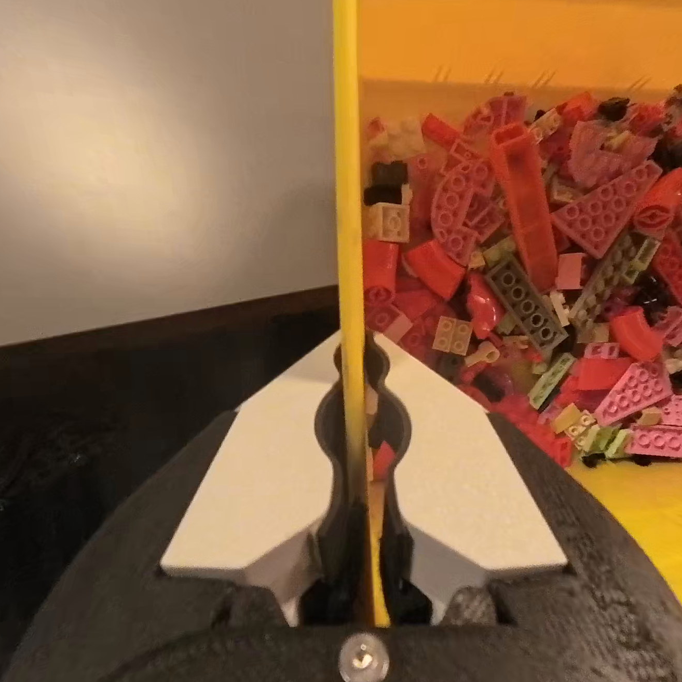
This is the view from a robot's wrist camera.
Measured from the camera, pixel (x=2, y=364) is 8.3 inches away.
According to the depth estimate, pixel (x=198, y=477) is 3.1 inches from the camera.
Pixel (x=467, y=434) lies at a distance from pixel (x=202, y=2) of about 10.1 inches.
